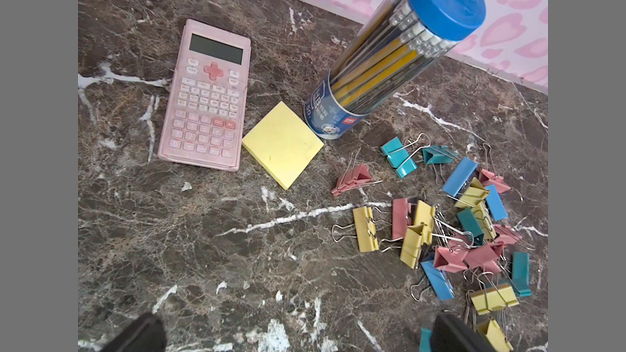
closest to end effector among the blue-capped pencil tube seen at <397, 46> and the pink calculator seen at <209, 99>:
the blue-capped pencil tube
